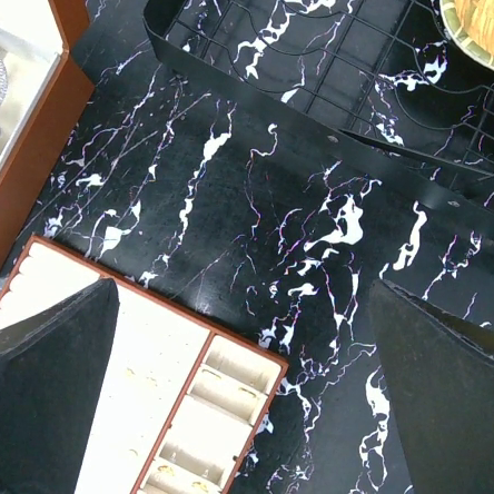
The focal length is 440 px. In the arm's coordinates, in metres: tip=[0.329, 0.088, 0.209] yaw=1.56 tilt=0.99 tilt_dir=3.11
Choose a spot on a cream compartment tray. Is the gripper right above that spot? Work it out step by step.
Cream compartment tray: at (189, 388)
Where the gripper would land: (236, 286)
Gap right in the image: about -0.034 m
Gap up in the image: about -0.073 m
Image right, in the arm's axes = (cos(yaw), sin(yaw)) = (cos(1.56), sin(1.56)) = (0.011, 1.000)
Image up, in the arm's axes = (-sin(yaw), cos(yaw)) = (-1.000, 0.011)
Move = gap right * image right + gap up * image up = -0.034 * (0.011, 1.000) + (-0.073) * (-1.000, 0.011) = (0.073, -0.035) m
New position = tip + move = (0.329, 0.088) + (0.073, -0.035) = (0.402, 0.053) m
Distance to move = sqrt(0.073^2 + (-0.035)^2) = 0.081 m
Lined up (within 0.02 m)? 0.081 >= 0.02, so no
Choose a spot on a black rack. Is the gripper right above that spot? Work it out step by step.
Black rack: at (234, 23)
Where the gripper would land: (236, 286)
Gap right in the image: about -0.001 m
Gap up in the image: about 0.218 m
Image right, in the arm's axes = (cos(yaw), sin(yaw)) = (cos(1.56), sin(1.56)) = (0.011, 1.000)
Image up, in the arm's axes = (-sin(yaw), cos(yaw)) = (-1.000, 0.011)
Move = gap right * image right + gap up * image up = -0.001 * (0.011, 1.000) + 0.218 * (-1.000, 0.011) = (-0.218, 0.001) m
New position = tip + move = (0.329, 0.088) + (-0.218, 0.001) = (0.111, 0.089) m
Distance to move = sqrt((-0.218)^2 + 0.001^2) = 0.218 m
Lined up (within 0.02 m)? 0.218 >= 0.02, so no
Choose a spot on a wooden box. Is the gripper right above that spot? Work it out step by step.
Wooden box: at (23, 5)
Where the gripper would land: (236, 286)
Gap right in the image: about -0.143 m
Gap up in the image: about 0.189 m
Image right, in the arm's axes = (cos(yaw), sin(yaw)) = (cos(1.56), sin(1.56)) = (0.011, 1.000)
Image up, in the arm's axes = (-sin(yaw), cos(yaw)) = (-1.000, 0.011)
Move = gap right * image right + gap up * image up = -0.143 * (0.011, 1.000) + 0.189 * (-1.000, 0.011) = (-0.191, -0.141) m
New position = tip + move = (0.329, 0.088) + (-0.191, -0.141) = (0.138, -0.053) m
Distance to move = sqrt((-0.191)^2 + (-0.141)^2) = 0.237 m
Lined up (within 0.02 m)? 0.237 >= 0.02, so no
